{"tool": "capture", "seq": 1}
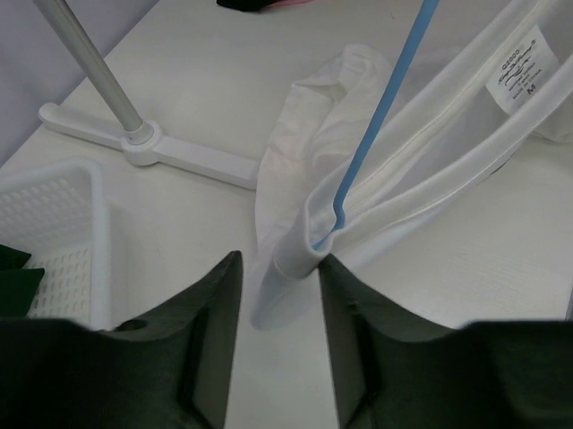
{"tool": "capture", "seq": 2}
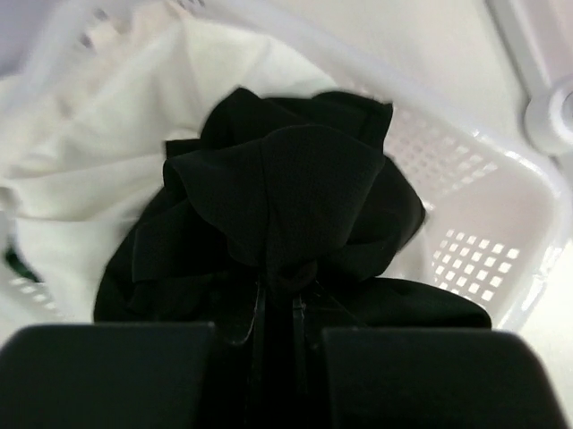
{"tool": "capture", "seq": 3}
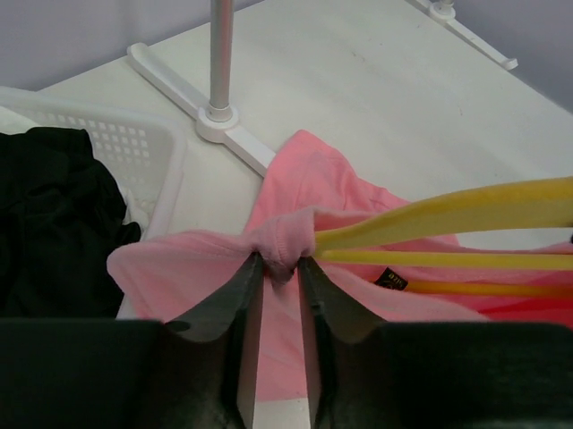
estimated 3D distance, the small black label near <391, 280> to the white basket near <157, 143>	29 cm
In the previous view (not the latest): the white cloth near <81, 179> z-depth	17 cm
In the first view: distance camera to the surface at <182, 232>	41 cm
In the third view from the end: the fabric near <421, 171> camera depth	16 cm
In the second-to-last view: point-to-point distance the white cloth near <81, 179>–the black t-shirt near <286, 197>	13 cm
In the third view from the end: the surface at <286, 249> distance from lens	14 cm
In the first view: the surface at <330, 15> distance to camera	53 cm
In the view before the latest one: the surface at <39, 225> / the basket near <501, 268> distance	25 cm
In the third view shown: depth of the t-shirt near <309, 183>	43 cm
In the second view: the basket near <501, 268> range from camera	21 cm
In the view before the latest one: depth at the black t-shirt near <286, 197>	10 cm
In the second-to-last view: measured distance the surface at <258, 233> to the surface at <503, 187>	18 cm
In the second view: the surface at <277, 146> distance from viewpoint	11 cm
